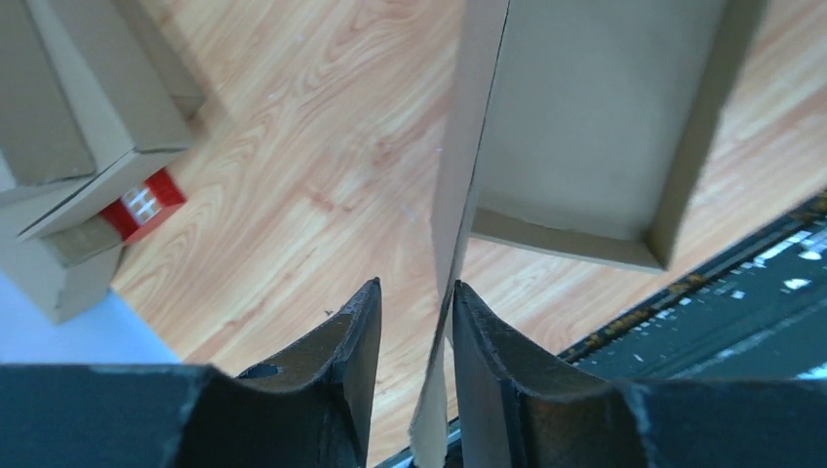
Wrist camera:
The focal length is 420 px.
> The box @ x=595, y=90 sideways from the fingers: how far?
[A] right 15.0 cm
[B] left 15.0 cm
[A] right 15.0 cm
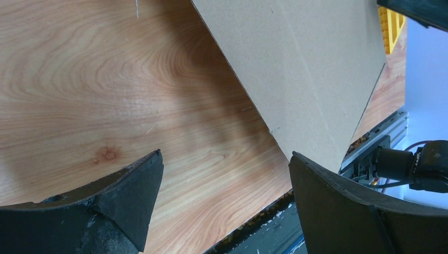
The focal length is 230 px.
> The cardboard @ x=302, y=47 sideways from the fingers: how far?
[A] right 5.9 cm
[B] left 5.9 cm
[A] right 5.9 cm
